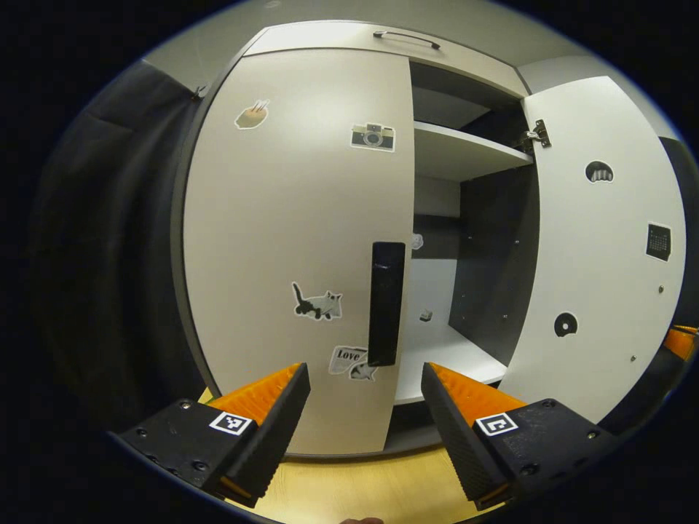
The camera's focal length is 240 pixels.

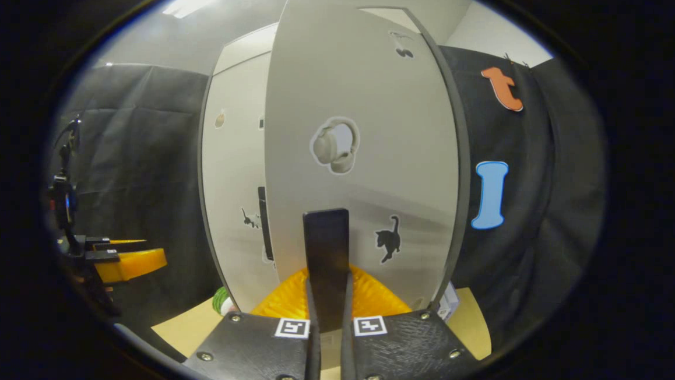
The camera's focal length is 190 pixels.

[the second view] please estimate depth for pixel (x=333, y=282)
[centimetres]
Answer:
It's roughly 11.6 cm from the lens.
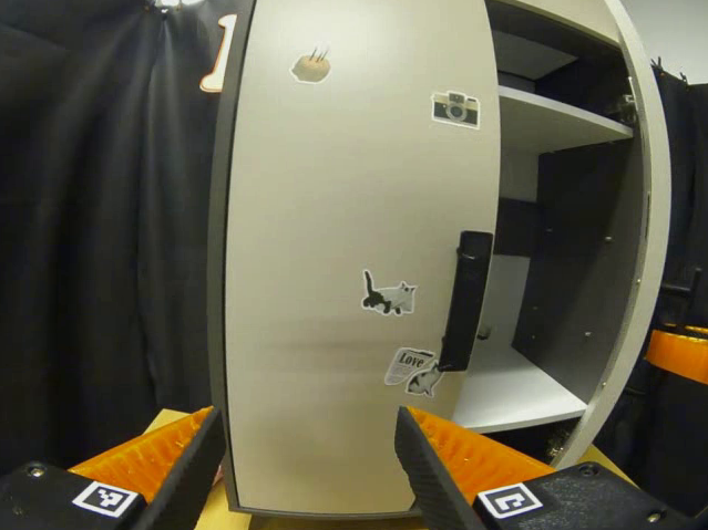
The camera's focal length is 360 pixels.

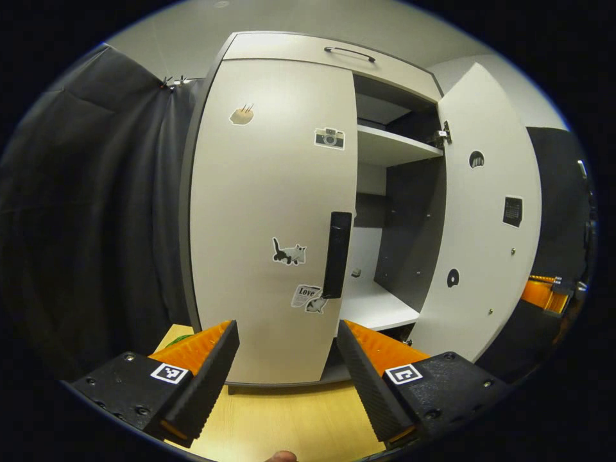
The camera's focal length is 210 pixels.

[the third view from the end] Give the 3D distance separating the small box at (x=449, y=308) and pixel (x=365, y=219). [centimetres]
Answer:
My estimate is 41.7 cm.
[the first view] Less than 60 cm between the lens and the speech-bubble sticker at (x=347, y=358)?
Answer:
yep
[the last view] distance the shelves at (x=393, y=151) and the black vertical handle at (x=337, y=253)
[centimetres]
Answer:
Best guess: 34.6 cm.
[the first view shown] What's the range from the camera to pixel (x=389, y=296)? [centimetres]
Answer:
Estimated at 20.3 cm.
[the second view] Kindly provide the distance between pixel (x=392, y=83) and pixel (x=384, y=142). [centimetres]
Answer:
I get 7.3 cm.
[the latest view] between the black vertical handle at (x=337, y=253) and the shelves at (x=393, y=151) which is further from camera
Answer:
The shelves sits farther back.
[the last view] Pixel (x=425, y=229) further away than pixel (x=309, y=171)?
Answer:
yep
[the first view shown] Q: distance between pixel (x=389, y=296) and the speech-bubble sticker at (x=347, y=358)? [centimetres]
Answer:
approx 11.1 cm
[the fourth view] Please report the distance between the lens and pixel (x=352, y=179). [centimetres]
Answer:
Depth: 30.2 cm.
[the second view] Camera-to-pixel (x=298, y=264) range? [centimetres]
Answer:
I'd say 14.1 cm.
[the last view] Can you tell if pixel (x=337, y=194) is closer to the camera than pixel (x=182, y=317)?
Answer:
yep
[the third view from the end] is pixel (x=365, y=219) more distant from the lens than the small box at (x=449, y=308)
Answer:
nope
